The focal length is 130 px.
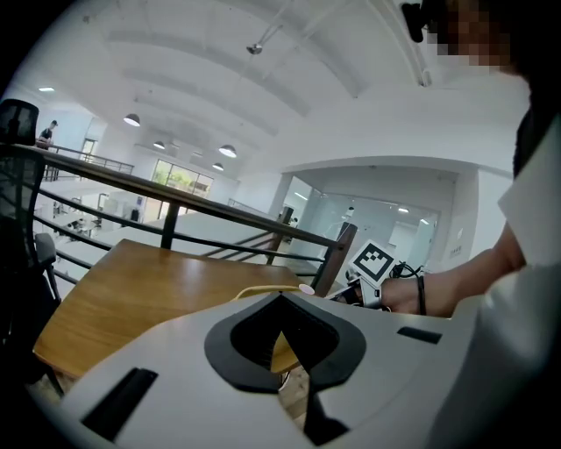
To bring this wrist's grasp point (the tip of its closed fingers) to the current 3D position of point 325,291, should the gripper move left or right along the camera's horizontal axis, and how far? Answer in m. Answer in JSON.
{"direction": "right", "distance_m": 0.585}

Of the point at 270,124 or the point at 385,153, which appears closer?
the point at 385,153

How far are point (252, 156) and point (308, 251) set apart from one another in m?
4.632

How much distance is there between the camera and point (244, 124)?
370.6 centimetres

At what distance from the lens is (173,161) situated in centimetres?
504.5

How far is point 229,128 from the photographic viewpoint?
397.2 cm

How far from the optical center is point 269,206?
3.626 m

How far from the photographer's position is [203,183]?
19.867 ft

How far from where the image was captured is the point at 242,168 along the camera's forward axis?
6.121 metres

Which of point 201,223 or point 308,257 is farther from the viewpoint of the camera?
point 201,223

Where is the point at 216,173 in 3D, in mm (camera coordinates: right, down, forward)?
(-3176, -2701, 6033)

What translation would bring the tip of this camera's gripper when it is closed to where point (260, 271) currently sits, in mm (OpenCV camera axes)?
(-118, 206, 642)

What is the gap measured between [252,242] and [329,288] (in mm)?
1555

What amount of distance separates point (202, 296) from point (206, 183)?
712.2 cm

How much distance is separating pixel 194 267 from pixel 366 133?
230.8 centimetres

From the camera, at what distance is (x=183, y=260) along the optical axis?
0.530 metres

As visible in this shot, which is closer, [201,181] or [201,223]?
[201,223]

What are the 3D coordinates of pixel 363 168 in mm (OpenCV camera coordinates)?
(2035, -1420, 2779)

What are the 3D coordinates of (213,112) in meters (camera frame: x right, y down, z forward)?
(-2.122, -3.680, 3.228)

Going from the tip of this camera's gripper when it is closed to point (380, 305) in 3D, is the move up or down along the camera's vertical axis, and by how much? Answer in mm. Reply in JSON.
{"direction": "down", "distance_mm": 70}

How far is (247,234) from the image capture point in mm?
2411

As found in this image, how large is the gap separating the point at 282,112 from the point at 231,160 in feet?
12.434

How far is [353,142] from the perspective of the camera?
1.563 meters

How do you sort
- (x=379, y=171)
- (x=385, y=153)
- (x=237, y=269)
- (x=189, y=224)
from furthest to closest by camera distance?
(x=379, y=171)
(x=189, y=224)
(x=385, y=153)
(x=237, y=269)

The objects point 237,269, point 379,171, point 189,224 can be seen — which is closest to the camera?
point 237,269

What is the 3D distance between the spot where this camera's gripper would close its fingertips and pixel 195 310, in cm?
38.8

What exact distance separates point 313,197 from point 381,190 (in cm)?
214.0
